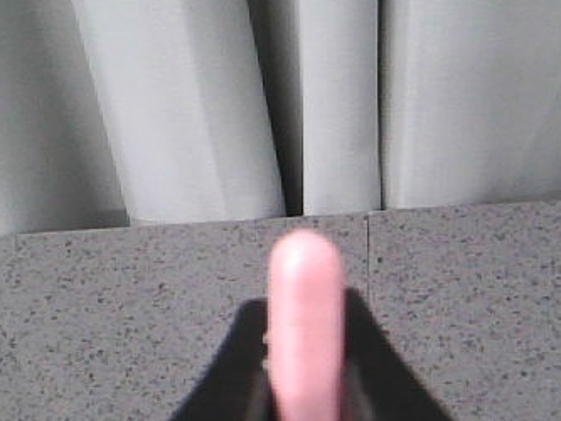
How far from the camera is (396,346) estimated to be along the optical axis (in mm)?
364

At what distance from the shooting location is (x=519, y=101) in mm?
407

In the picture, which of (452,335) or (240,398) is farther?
(452,335)

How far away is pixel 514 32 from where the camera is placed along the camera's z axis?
380 millimetres

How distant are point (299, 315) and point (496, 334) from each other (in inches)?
11.48

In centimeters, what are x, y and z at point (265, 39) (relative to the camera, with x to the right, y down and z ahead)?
(-0.8, -8.7, 41.5)

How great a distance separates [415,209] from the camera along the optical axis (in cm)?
43.0

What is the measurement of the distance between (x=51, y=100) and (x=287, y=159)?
0.130 metres

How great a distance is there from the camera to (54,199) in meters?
0.470

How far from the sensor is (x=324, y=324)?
0.087m

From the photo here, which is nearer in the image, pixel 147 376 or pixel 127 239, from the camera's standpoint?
pixel 147 376

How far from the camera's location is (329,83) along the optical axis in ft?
1.272

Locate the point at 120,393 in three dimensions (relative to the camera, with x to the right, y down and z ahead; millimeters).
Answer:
(-68, 77, 364)

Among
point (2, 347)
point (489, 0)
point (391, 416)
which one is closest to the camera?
point (391, 416)

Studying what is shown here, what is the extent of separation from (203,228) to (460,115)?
0.147 meters

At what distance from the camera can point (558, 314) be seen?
0.364 metres

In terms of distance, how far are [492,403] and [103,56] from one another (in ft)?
0.784

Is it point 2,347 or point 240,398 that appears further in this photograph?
point 2,347

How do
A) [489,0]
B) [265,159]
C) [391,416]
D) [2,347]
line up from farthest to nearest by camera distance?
[265,159]
[2,347]
[489,0]
[391,416]

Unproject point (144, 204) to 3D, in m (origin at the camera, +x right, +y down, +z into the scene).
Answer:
(-0.076, -0.004, 0.464)

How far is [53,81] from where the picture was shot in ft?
1.439

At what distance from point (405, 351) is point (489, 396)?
4.0cm
